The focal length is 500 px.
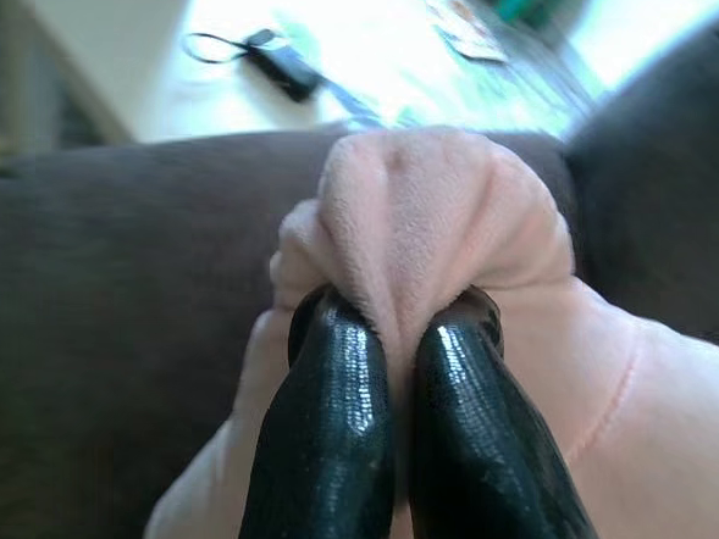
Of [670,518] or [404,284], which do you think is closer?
[404,284]

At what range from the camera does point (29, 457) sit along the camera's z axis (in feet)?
0.588

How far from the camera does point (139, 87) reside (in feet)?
1.899

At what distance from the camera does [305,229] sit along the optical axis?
8.4cm

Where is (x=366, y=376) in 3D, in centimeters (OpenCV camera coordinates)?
(0.1, 1.4, 6.3)

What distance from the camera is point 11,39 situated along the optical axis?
26.55 inches

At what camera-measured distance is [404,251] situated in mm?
77

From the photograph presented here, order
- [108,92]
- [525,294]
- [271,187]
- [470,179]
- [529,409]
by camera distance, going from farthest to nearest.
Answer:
[108,92] > [271,187] > [525,294] > [470,179] > [529,409]

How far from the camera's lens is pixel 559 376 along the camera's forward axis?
0.111 metres

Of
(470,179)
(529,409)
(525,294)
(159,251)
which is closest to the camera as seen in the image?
(529,409)

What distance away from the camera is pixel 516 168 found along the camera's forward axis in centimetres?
10.2

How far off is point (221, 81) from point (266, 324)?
627 mm

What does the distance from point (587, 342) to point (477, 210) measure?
0.049 meters

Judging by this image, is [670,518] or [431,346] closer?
[431,346]

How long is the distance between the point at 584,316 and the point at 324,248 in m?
0.072

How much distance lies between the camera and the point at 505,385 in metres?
0.064

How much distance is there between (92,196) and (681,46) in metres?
0.594

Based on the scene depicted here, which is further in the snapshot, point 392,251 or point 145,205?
point 145,205

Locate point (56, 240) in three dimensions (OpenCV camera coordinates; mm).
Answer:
(-128, -12, 208)

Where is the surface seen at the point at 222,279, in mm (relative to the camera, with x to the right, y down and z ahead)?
(-66, 5, 238)

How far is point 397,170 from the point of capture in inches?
3.49

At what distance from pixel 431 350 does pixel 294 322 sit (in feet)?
0.078

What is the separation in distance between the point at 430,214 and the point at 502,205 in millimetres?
21
